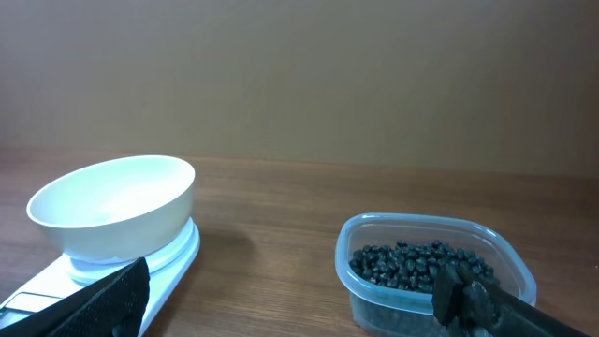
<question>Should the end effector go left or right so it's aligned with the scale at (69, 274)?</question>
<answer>Left, as far as I can tell.</answer>
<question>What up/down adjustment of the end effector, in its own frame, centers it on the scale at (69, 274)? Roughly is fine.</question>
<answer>It's 0.17 metres down in the gripper's frame.</answer>
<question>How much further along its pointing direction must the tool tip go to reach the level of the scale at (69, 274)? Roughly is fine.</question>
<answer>The scale at (69, 274) is 0.17 metres ahead.</answer>
